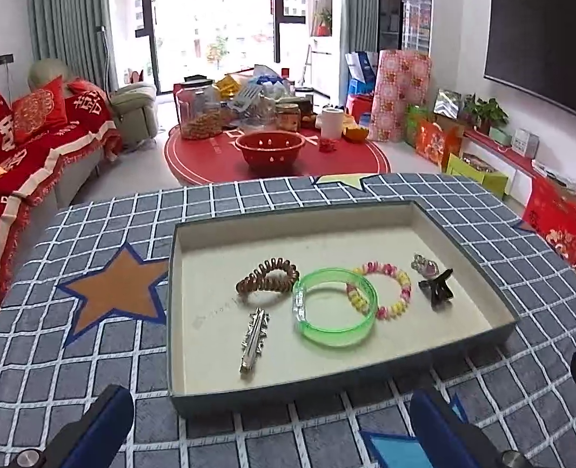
1. At what distance from the camera does the small charm at pixel [422, 264] appear? [mm]
332 mm
2. What's the distance to the silver hair clip at pixel [254, 340] from the camera position? [mm]
247 mm
3. From this vantage point, how far off is the spot at pixel [129, 96]? [mm]
2102 mm
4. The spot at pixel [109, 86] is how far from the camera? [mm]
2703 mm
5. Measure the straight-line distance from the silver hair clip at pixel [254, 340] to the spot at pixel [129, 96]. [mm]
2435 mm
6. Which one is closer up, the spot at pixel [51, 83] or the spot at pixel [327, 459]?
the spot at pixel [327, 459]
7. Please tell me whether the spot at pixel [332, 241] or the spot at pixel [80, 331] is farther from the camera.
the spot at pixel [332, 241]
